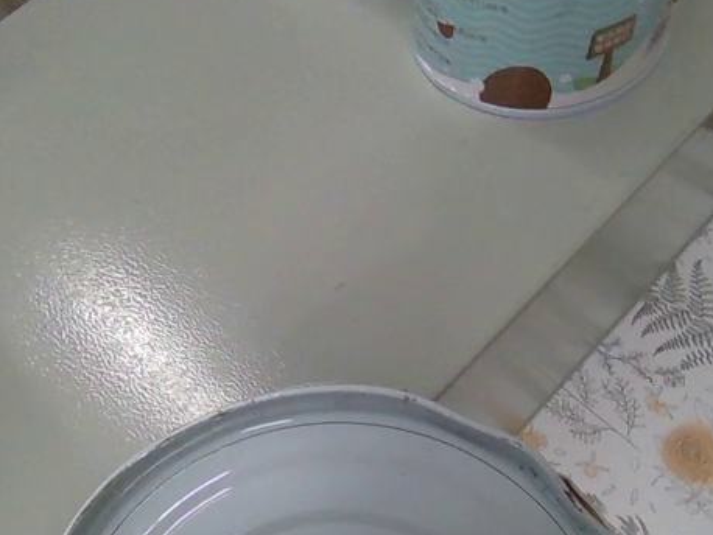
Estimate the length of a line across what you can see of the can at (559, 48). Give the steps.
Physical span ≈ 6.7 cm
Edges: (416, 48), (663, 48)
Apparent span = 663 - 416 = 247 px
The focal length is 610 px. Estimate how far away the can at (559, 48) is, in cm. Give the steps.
Depth = focal length · physical span / apparent span = 610 · 6.7 / 247 = 16.5 cm
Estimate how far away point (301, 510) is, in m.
0.07
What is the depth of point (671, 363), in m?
0.49
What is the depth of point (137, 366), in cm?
15.6
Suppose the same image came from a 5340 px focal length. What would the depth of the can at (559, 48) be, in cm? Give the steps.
Depth = focal length · physical span / apparent span = 5340 · 6.7 / 247 = 144.9 cm
